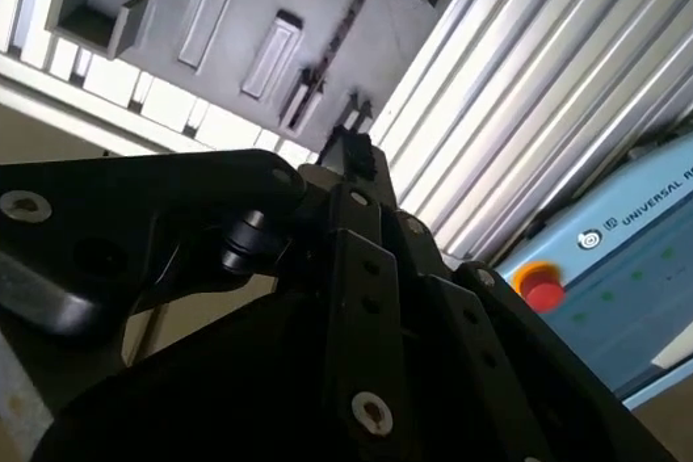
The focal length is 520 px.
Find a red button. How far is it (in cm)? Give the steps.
Location: (542, 292)
Opposite edges: (531, 273), (552, 309)
Span in pixels = √((552 − 531)² + (309 − 273)²) = 42 px
Actual span ≈ 3.0 cm
Distance from the camera = focal length × actual span / span in pixels = 520 × 3.0 / 42 = 37.1 cm
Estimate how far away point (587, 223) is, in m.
0.36
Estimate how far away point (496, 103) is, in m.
0.36
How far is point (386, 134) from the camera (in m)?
0.37
